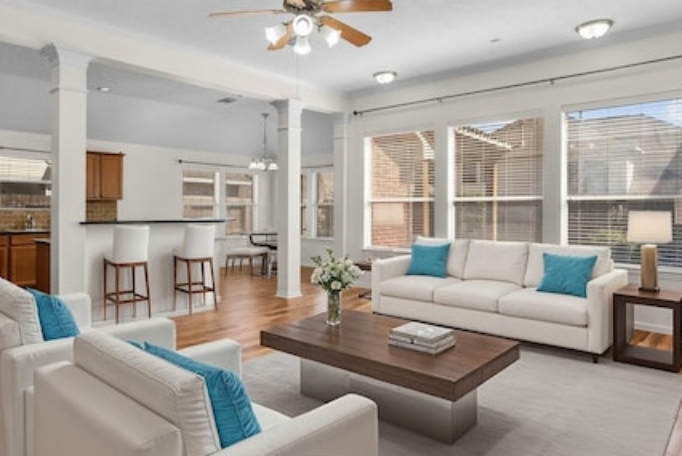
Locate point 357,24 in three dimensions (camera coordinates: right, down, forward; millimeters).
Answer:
(146, -1932, 4721)

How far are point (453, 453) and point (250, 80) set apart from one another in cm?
481

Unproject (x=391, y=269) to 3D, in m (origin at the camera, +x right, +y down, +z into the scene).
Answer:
(0.53, 0.45, 5.52)

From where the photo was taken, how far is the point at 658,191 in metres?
5.19

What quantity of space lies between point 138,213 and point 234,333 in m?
4.84

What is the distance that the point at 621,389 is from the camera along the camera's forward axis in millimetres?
3606

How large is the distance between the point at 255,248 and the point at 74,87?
574cm

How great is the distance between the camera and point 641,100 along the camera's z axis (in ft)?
17.1

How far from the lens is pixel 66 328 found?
2.43 m

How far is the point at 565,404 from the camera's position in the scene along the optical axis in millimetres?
3309

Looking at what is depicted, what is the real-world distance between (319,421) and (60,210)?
377 cm

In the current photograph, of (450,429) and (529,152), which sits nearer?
(450,429)

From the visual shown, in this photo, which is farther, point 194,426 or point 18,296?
point 18,296

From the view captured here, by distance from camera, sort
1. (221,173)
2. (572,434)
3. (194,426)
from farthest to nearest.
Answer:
(221,173) → (572,434) → (194,426)

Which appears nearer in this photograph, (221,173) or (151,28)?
(151,28)

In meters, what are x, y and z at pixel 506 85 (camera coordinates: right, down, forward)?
(1.92, -1.68, 6.02)

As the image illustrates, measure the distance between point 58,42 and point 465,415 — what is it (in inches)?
172

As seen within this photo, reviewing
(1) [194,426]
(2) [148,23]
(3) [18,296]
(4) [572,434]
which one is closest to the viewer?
(1) [194,426]

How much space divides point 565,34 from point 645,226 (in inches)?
82.1

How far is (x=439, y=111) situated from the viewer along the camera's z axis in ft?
21.9

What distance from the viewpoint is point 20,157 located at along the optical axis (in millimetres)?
7299

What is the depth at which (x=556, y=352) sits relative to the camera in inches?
175

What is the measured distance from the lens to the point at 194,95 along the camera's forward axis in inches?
278
